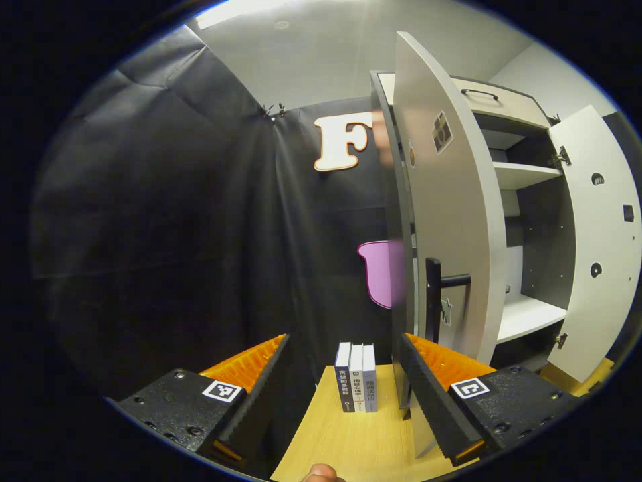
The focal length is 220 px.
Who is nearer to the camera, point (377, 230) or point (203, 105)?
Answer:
Point (203, 105)
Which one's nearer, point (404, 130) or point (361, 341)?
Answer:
Point (404, 130)
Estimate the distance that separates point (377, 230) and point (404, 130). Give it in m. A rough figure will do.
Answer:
About 0.47m
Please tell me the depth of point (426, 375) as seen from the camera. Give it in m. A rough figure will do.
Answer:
About 0.08m
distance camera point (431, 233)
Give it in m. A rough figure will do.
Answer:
About 0.24m
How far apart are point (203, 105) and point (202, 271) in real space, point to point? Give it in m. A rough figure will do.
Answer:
About 0.47m
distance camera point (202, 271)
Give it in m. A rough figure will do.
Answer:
About 0.41m
